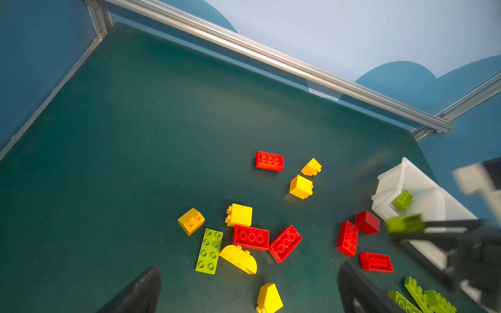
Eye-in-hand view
(1) To correct an aim that landed on the green brick @ [213, 236] when the lime green lego @ [402, 302] was the target, which way in the image should it move, right or left?
A: right
B: left
Solution: A
(2) Going to the green brick @ [213, 236] and then back again, does the gripper move leftward first, in the camera's view?
A: yes
B: no
Solution: A
